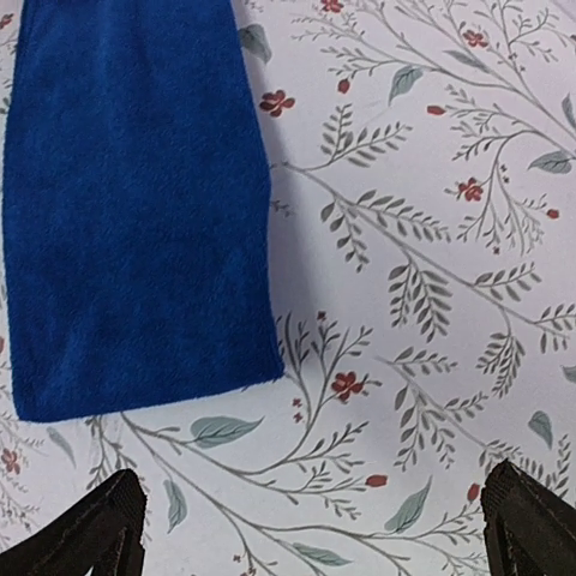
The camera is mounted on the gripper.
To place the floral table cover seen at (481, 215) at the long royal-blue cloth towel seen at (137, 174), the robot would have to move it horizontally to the left in the image.
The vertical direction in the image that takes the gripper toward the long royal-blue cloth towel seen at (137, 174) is up.
